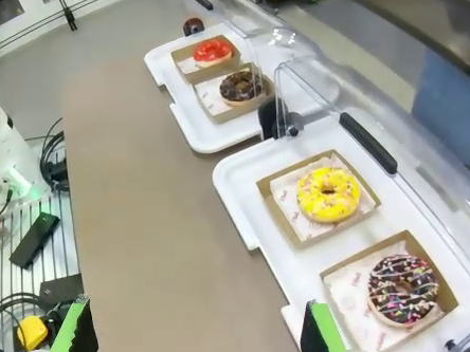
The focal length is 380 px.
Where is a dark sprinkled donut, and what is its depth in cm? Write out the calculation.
Pixel: (241, 87)
Endpoints: (220, 90), (260, 82)
Size in the image = sqrt((260 - 220)^2 + (90 - 82)^2) = 41 px
Real size ≈ 8.2 cm
Depth = focal length * real size / size in the image = 380 * 8.2 / 41 = 76.0 cm
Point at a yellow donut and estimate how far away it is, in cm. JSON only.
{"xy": [328, 193], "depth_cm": 54.3}
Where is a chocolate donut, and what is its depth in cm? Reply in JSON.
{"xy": [403, 285], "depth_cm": 39.8}
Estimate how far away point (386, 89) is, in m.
1.887
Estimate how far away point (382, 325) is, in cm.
41.0
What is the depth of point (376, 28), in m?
2.304
